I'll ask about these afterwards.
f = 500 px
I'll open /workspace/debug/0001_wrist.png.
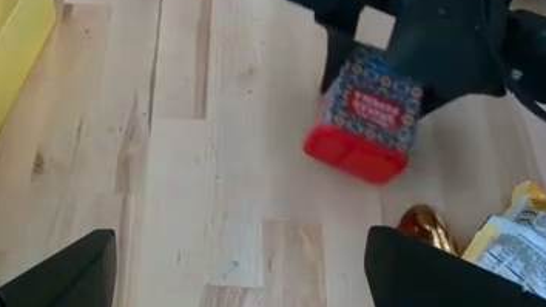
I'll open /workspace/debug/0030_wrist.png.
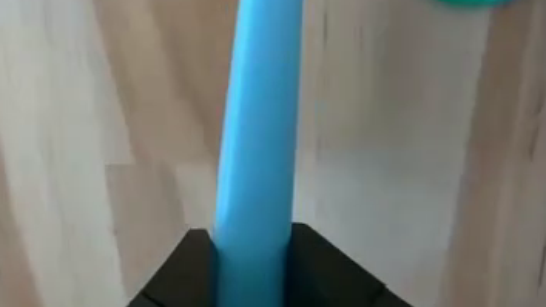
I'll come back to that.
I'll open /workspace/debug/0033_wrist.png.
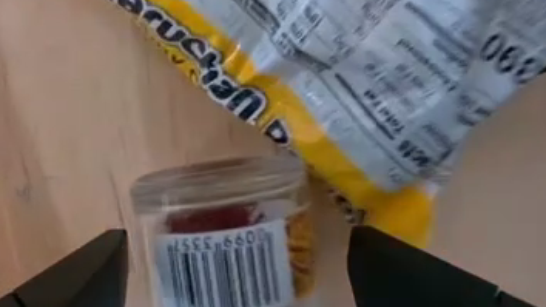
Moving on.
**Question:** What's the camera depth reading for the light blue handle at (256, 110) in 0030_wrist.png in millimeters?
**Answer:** 87 millimetres

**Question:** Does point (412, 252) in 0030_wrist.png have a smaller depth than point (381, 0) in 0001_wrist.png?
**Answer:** yes

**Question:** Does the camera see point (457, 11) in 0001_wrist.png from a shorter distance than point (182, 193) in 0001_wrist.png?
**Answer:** yes

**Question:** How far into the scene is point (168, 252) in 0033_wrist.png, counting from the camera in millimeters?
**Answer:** 101 millimetres

